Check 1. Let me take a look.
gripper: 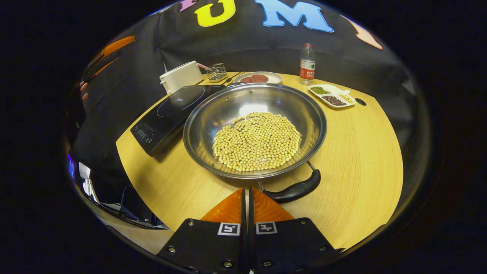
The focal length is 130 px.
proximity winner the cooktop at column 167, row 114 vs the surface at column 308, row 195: The surface at column 308, row 195.
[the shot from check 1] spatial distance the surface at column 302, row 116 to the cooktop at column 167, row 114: 368 millimetres.
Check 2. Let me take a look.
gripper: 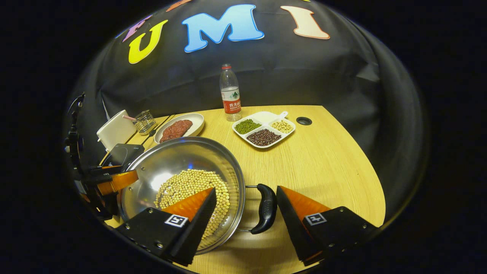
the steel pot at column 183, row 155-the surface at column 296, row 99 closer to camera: The steel pot at column 183, row 155.
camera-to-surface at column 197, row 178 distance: 228 millimetres.
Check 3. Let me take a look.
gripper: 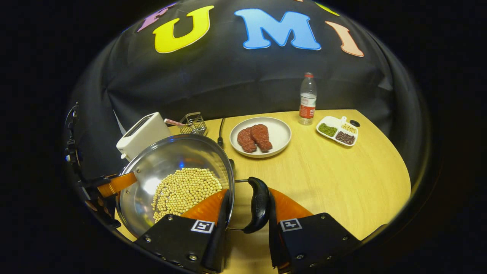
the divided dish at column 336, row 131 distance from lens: 345 millimetres.
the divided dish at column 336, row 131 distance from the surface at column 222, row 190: 431 millimetres.
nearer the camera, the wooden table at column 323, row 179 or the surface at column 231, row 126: The wooden table at column 323, row 179.
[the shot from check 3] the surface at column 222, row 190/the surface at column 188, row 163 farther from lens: The surface at column 188, row 163.
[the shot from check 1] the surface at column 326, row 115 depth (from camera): 281 millimetres.
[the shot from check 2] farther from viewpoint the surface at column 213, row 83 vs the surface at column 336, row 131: The surface at column 213, row 83.
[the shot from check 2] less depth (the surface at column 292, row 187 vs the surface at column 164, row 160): The surface at column 292, row 187.
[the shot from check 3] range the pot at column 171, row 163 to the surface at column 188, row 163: 47 millimetres.
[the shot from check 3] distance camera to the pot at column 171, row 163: 230 millimetres.
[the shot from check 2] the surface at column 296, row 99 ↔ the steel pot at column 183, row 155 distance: 480 millimetres.
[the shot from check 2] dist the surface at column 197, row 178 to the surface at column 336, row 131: 411 millimetres.
